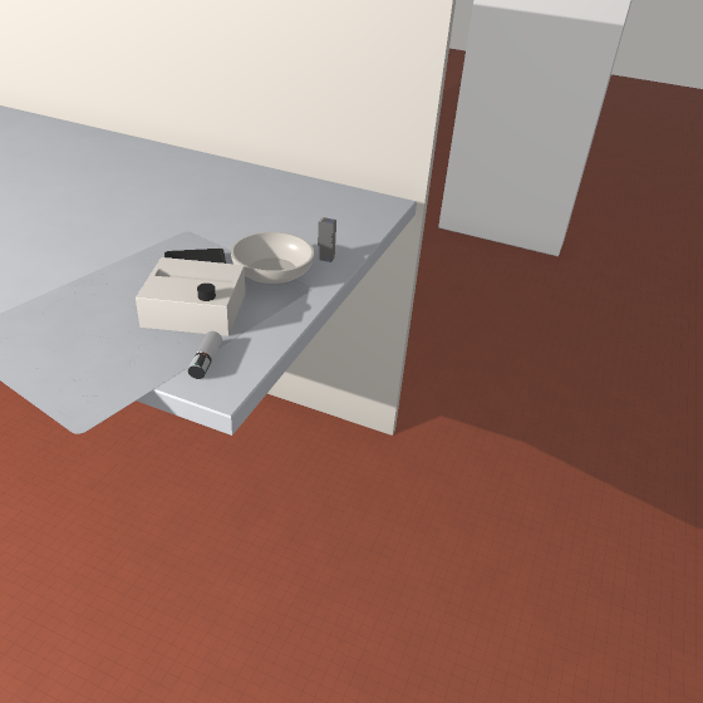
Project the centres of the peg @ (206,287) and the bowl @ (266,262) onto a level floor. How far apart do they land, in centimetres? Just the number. 16
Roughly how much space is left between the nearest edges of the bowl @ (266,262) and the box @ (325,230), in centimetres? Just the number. 2
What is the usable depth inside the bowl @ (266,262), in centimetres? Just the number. 3
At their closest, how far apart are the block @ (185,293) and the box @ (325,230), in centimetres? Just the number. 14
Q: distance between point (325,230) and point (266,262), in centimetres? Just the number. 10
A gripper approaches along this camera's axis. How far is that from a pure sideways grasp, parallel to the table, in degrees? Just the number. 37
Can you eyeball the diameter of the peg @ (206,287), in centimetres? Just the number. 2
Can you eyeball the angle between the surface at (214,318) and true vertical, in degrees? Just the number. 0
